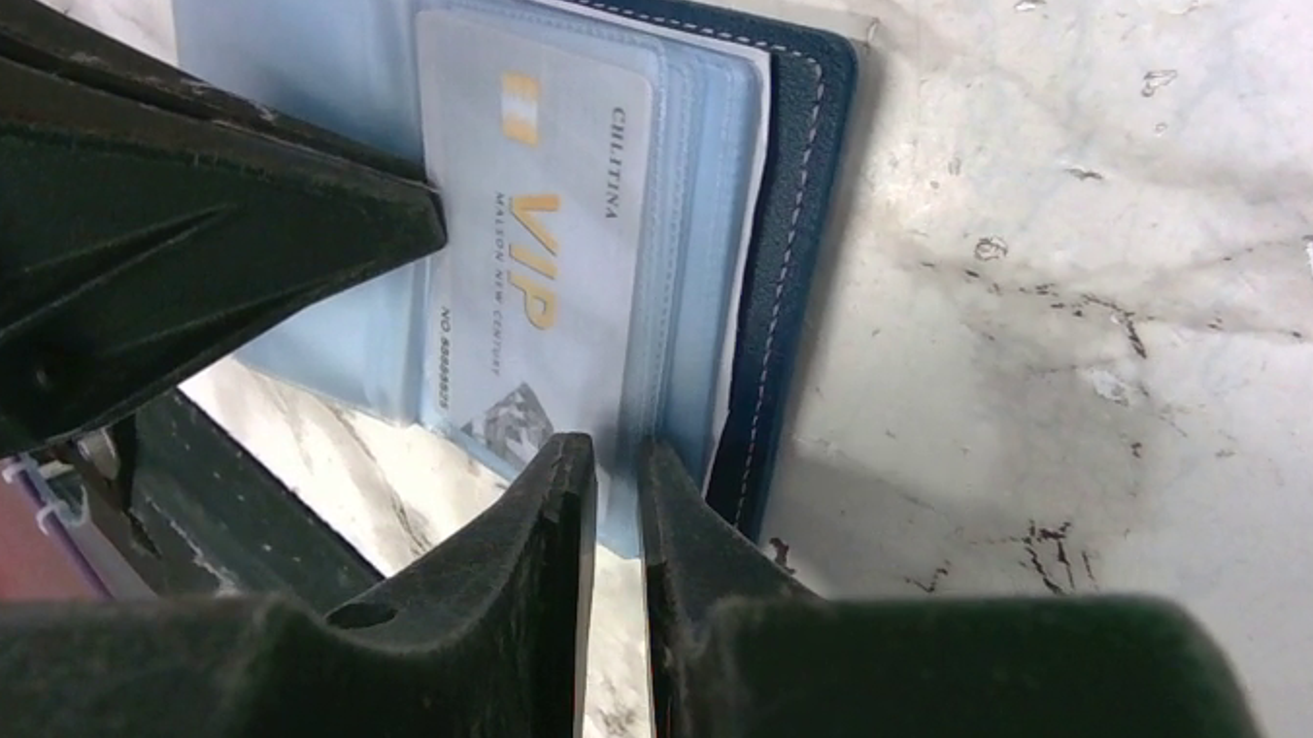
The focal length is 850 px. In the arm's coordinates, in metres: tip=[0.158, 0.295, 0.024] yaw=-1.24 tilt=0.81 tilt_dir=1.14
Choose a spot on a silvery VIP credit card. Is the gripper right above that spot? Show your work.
Silvery VIP credit card: pixel (533, 109)
Where the gripper would land: (655, 428)
Offset right in the picture ≈ -0.016 m
Offset up in the picture ≈ 0.057 m
Picture right, in the arm's axes = (cos(yaw), sin(yaw)) = (cos(-1.24), sin(-1.24)) = (0.325, -0.946)
Picture up, in the arm's axes = (-sin(yaw), cos(yaw)) = (0.946, 0.325)
Move = offset right × picture right + offset up × picture up = -0.016 × (0.325, -0.946) + 0.057 × (0.946, 0.325) = (0.049, 0.034) m
Target = tip + move = (0.158, 0.295) + (0.049, 0.034) = (0.207, 0.329) m
Distance to move = √(0.049² + 0.034²) = 0.060 m
Lined up (within 0.02 m)? 0.060 ≥ 0.02, so no
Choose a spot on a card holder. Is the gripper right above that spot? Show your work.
Card holder: pixel (812, 55)
Where the gripper would land: (655, 428)
Offset right in the picture ≈ 0.031 m
Offset up in the picture ≈ 0.065 m
Picture right, in the arm's axes = (cos(yaw), sin(yaw)) = (cos(-1.24), sin(-1.24)) = (0.325, -0.946)
Picture up, in the arm's axes = (-sin(yaw), cos(yaw)) = (0.946, 0.325)
Move = offset right × picture right + offset up × picture up = 0.031 × (0.325, -0.946) + 0.065 × (0.946, 0.325) = (0.072, -0.008) m
Target = tip + move = (0.158, 0.295) + (0.072, -0.008) = (0.230, 0.287) m
Distance to move = √(0.072² + (-0.008)²) = 0.072 m
Lined up (within 0.02 m)? 0.072 ≥ 0.02, so no
